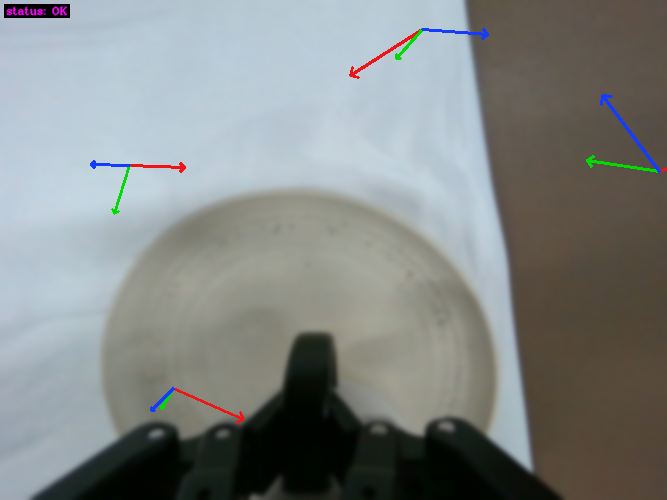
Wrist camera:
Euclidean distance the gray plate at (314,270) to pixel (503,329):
0.123 metres
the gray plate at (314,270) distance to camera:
0.238 metres
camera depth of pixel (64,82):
0.226 metres
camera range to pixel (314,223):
0.231 metres
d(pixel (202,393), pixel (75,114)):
0.183 metres
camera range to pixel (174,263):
0.233 metres
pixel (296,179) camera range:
0.232 metres
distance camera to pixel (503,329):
0.249 metres
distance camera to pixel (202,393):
0.256 metres
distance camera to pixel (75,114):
0.229 metres
